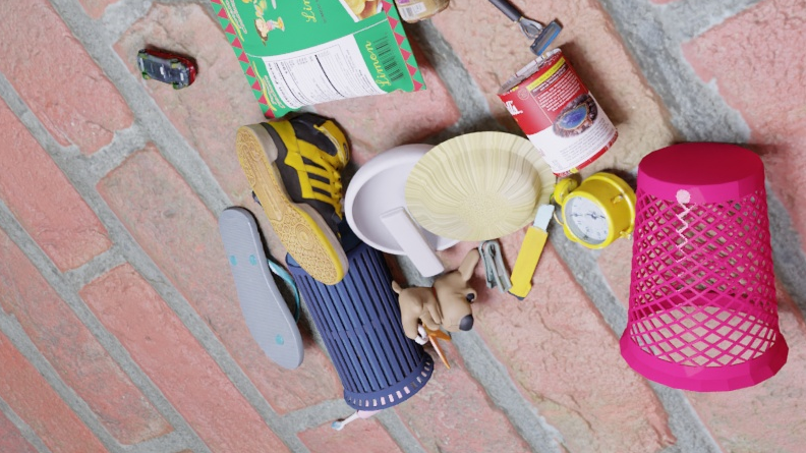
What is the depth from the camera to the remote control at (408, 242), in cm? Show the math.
Opposite edges: (390, 210), (437, 274)
Actual span across the view ≈ 10.1 cm
Span in pixels = √((437 - 390)² + (274 - 210)²) = 79 px
Focal length ≈ 930 px
Depth = focal length × actual span / span in pixels = 930 × 10.1 / 79 = 118.9 cm
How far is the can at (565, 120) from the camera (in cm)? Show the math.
Opposite edges: (524, 66), (592, 162)
Actual span across the view ≈ 13.1 cm
Span in pixels = √((592 - 524)² + (162 - 66)²) = 118 px
Depth = focal length × actual span / span in pixels = 930 × 13.1 / 118 = 103.2 cm
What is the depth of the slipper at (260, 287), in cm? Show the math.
Opposite edges: (241, 206), (290, 369)
Actual span across the view ≈ 26.3 cm
Span in pixels = √((290 - 241)² + (369 - 206)²) = 170 px
Depth = focal length × actual span / span in pixels = 930 × 26.3 / 170 = 143.9 cm
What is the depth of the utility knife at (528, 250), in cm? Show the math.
Opposite edges: (548, 203), (518, 298)
Actual span across the view ≈ 12.8 cm
Span in pixels = √((548 - 518)² + (298 - 203)²) = 100 px
Depth = focal length × actual span / span in pixels = 930 × 12.8 / 100 = 119.0 cm
